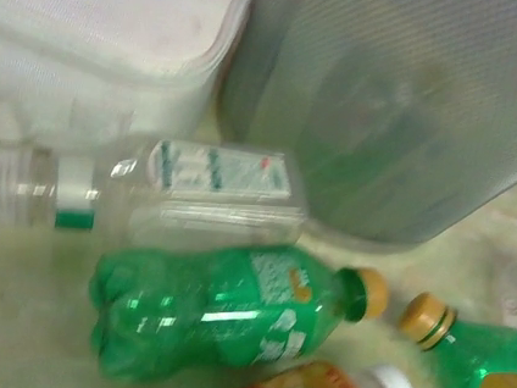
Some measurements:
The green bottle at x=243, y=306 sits 216mm from the camera.
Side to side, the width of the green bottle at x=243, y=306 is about 56mm.
